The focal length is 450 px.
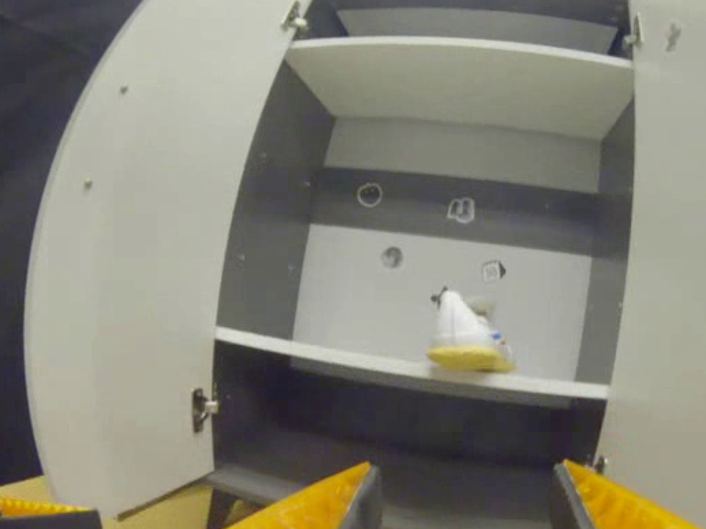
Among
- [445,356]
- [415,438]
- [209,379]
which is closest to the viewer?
[445,356]

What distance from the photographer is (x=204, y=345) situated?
507mm

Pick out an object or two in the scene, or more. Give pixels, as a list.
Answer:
- shoe cabinet (424, 381)

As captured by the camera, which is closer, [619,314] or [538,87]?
[619,314]

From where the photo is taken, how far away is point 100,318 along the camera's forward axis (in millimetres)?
347

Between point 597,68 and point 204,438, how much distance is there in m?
0.739

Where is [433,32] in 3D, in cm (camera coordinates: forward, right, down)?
(68.9, 11.5, -48.8)

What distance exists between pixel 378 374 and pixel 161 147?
50.5cm

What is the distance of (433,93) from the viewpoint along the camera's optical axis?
0.659m

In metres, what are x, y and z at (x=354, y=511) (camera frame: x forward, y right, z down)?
(0.112, -0.004, 0.083)

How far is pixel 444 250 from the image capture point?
0.731 m

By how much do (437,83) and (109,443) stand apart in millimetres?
684

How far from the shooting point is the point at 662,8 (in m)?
0.312

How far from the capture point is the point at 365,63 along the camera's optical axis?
0.596 m

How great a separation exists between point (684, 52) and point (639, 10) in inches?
8.25

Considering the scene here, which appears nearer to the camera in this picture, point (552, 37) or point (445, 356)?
point (445, 356)

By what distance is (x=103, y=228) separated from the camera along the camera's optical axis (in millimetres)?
342

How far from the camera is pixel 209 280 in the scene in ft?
1.682
